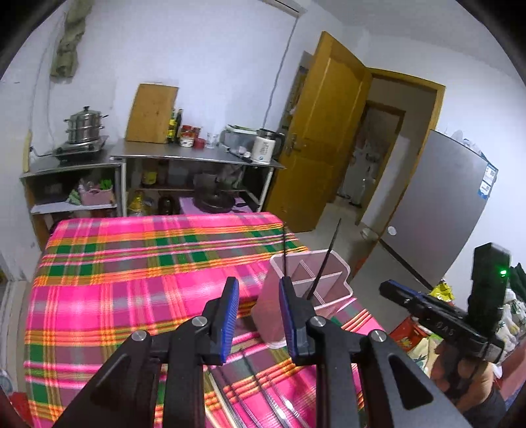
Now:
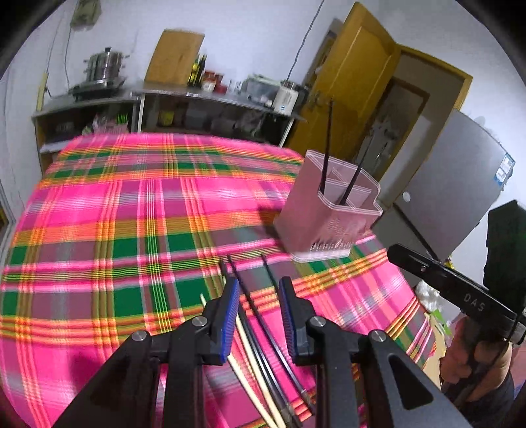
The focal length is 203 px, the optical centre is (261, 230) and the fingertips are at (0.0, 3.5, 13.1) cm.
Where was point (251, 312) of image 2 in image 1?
[234, 398]
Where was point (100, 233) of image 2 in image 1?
[103, 339]
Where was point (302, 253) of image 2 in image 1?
[277, 341]
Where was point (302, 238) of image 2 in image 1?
[277, 326]
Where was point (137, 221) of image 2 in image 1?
[132, 328]
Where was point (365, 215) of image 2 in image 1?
[334, 304]
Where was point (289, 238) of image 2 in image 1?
[265, 328]
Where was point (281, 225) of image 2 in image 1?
[257, 315]
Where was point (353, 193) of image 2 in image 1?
[322, 281]
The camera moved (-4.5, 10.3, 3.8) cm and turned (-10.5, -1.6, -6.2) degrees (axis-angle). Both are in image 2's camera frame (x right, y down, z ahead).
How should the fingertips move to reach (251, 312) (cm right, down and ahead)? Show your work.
In image 1: (234, 398)
Lens distortion: too large to triangulate
Estimated depth ~ 23.0 cm
Right of the camera ~ -1.2 cm
Down from the camera ~ 9.9 cm
Offset = (right, down, depth) - fingertips = (-1.2, 9.9, 23.0) - (0.0, 3.5, 13.1) = (-1.2, 6.4, 9.9) cm
Would closing now pinch that exact spot? no
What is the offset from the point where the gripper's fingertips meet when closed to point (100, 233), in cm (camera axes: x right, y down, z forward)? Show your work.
In image 1: (103, 339)
Lens distortion: too large to triangulate
Estimated depth ~ 21.6 cm
Right of the camera ~ -22.4 cm
Down from the camera ~ 0.4 cm
Offset = (right, down, depth) - fingertips = (-22.4, 0.4, 21.6) - (0.0, 3.5, 13.1) = (-22.4, -3.1, 8.5) cm
Would closing now pinch that exact spot? no
